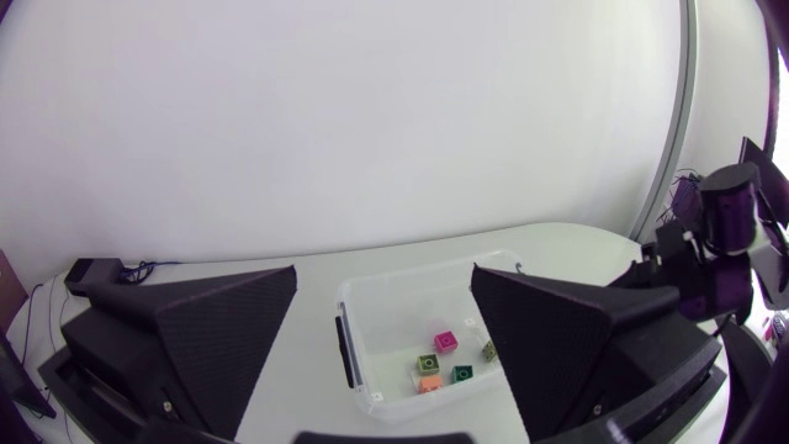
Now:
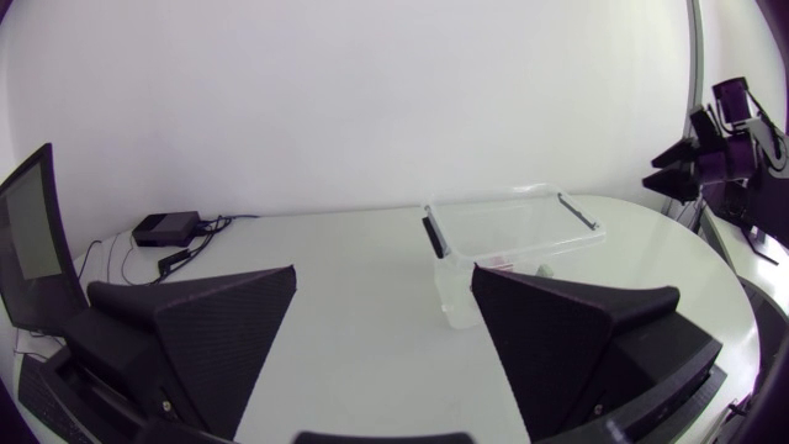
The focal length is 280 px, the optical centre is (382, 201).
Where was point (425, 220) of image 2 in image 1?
[338, 320]
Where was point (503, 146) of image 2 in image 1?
[452, 179]
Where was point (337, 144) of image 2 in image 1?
[250, 187]
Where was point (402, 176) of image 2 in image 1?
[330, 220]
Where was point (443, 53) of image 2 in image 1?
[378, 69]
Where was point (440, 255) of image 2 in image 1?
[353, 385]
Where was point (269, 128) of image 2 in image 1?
[175, 170]
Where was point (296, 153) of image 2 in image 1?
[207, 197]
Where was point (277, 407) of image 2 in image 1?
out of view
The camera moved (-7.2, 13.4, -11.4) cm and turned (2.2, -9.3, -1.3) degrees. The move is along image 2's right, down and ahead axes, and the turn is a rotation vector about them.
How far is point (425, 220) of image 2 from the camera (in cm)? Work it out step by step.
In image 1: (338, 320)
Lens distortion: too large to triangulate
Depth ≈ 43.6 cm
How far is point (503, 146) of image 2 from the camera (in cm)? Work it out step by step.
In image 1: (452, 179)
Lens distortion: too large to triangulate
Depth ≈ 73.9 cm
